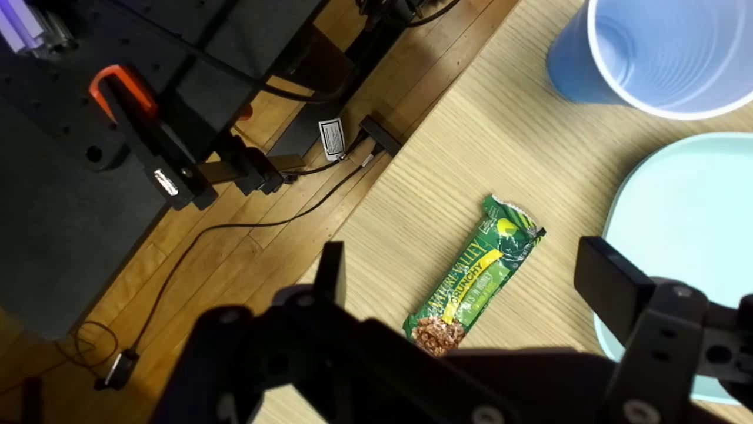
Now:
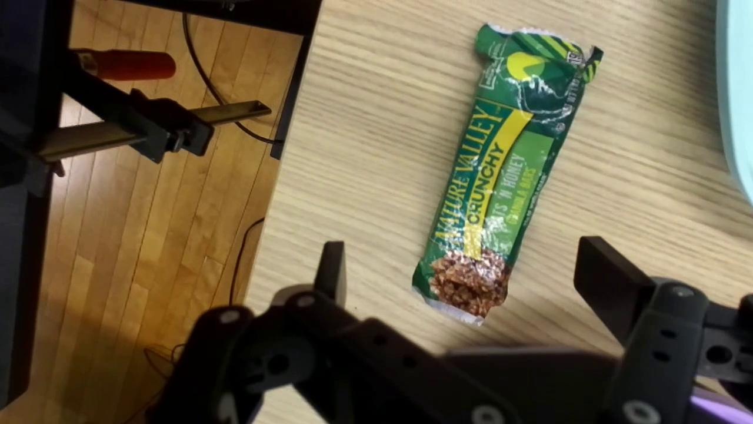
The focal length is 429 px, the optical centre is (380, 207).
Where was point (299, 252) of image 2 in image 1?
hidden
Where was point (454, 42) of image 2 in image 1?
[470, 196]
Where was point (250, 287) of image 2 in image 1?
hidden
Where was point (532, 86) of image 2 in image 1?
[507, 239]
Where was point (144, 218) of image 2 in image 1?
hidden
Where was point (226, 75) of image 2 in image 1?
hidden
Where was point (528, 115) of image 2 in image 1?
[500, 254]
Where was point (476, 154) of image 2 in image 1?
[466, 265]
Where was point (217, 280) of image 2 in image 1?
[155, 269]
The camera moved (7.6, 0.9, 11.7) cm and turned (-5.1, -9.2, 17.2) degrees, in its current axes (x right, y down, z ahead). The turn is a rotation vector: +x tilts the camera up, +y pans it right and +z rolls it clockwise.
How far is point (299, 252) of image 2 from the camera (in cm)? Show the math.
Same point in image 1: hidden, so can't triangulate
Depth ≈ 23.6 cm
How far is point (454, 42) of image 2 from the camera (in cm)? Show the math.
Same point in image 1: (470, 196)
Lens distortion: small
With the camera's turn undone = (470, 196) rotated by (5.1, 9.2, -17.2) degrees = (532, 118)
Shift in x = 532 - 454 = 78 px
Pixels from centre = 532 - 380 = 152 px
Depth = (focal length · move right - pixels from centre · move ahead) / shift = (429 · 7.6 - 152 · 11.7) / 78 = (3260.4 - 1778.4) / 78 = 1482 / 78 = 19.0 cm
